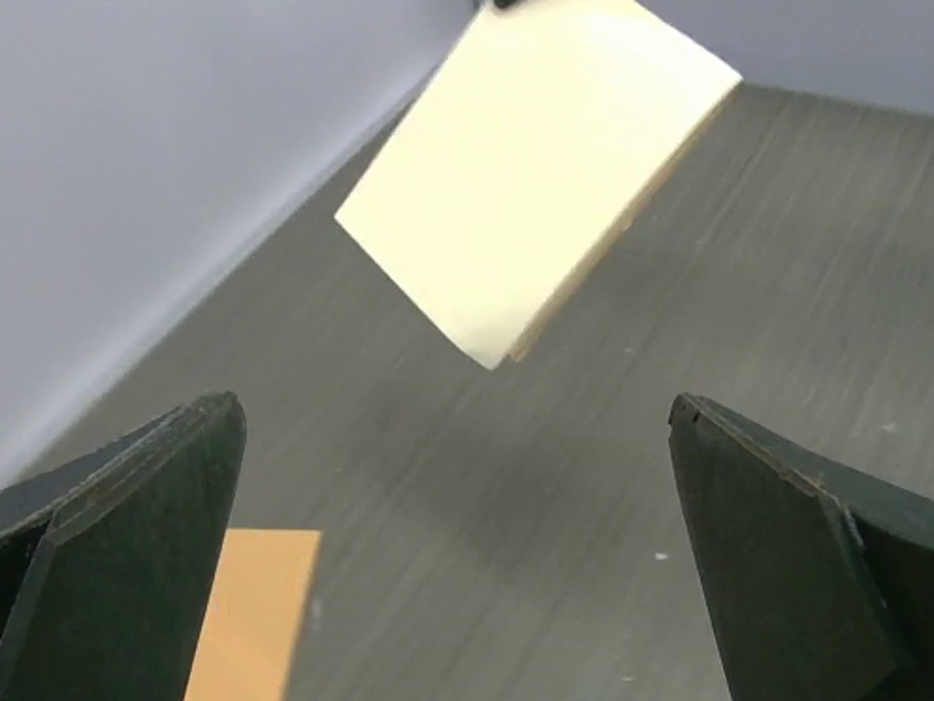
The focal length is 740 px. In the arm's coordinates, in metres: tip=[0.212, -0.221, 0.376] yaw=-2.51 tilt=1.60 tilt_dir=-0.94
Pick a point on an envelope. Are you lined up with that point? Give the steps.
Envelope: pixel (245, 637)
Spot straight below the gripper: below the image
Offset right in the image ≈ -0.230 m
Offset up in the image ≈ 0.087 m
Image right, in the arm's axes = (cos(yaw), sin(yaw)) = (cos(-2.51), sin(-2.51)) = (-0.807, -0.590)
Image up, in the arm's axes = (-sin(yaw), cos(yaw)) = (0.590, -0.807)
Move = offset right * image right + offset up * image up = -0.230 * (-0.807, -0.590) + 0.087 * (0.590, -0.807) = (0.237, 0.065) m
Goal = tip + move = (0.212, -0.221) + (0.237, 0.065) = (0.449, -0.156) m
Length of the move = sqrt(0.237^2 + 0.065^2) = 0.246 m
Lined up (within 0.02 m)? 0.246 >= 0.02, so no
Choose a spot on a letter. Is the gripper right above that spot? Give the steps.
Letter: pixel (537, 157)
Spot straight below the gripper: below the image
Offset right in the image ≈ 0.020 m
Offset up in the image ≈ 0.122 m
Image right, in the arm's axes = (cos(yaw), sin(yaw)) = (cos(-2.51), sin(-2.51)) = (-0.807, -0.590)
Image up, in the arm's axes = (-sin(yaw), cos(yaw)) = (0.590, -0.807)
Move = offset right * image right + offset up * image up = 0.020 * (-0.807, -0.590) + 0.122 * (0.590, -0.807) = (0.056, -0.110) m
Goal = tip + move = (0.212, -0.221) + (0.056, -0.110) = (0.268, -0.331) m
Length of the move = sqrt(0.056^2 + (-0.110)^2) = 0.123 m
Lined up (within 0.02 m)? 0.123 >= 0.02, so no
